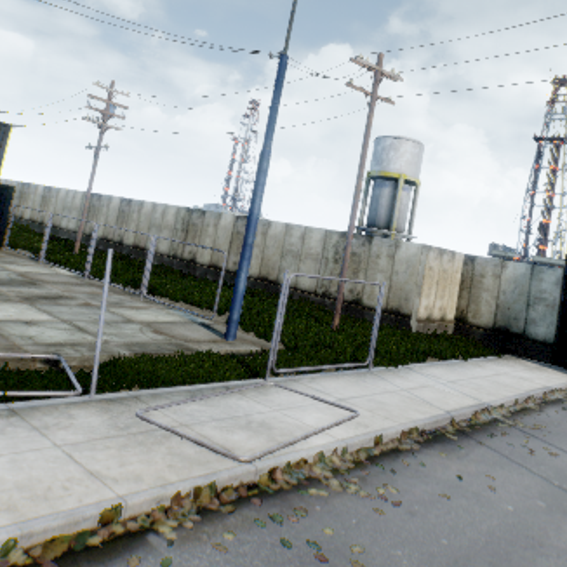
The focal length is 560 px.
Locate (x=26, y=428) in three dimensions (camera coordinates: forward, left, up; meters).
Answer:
(7.37, 3.09, -1.68)

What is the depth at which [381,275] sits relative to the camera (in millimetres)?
22843

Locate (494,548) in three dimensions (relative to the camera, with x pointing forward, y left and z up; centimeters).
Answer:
(686, -243, -294)

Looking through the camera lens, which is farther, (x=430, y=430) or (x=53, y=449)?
(x=430, y=430)

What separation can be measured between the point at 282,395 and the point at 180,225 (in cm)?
2259

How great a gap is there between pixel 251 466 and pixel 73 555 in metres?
2.43

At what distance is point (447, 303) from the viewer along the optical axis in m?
23.5

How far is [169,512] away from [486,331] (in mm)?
19337

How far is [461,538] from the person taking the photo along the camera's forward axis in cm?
697

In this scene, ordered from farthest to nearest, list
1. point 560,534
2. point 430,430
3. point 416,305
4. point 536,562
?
point 416,305
point 430,430
point 560,534
point 536,562

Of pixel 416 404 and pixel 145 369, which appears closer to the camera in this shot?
pixel 145 369

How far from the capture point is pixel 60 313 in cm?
1453

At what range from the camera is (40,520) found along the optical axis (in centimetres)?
548

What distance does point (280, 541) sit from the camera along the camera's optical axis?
622cm

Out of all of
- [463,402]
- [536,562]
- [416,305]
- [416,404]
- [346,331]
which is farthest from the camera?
[416,305]

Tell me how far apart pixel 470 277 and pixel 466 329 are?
218cm

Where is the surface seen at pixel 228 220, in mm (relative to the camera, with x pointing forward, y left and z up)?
(29221, 2810, 3480)

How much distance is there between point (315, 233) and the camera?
25.3m

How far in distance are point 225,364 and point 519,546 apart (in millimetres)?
6893

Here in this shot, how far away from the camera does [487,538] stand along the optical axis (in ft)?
23.2

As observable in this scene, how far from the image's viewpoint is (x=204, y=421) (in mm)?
8695

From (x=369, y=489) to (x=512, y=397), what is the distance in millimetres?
7843

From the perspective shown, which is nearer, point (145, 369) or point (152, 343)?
point (145, 369)
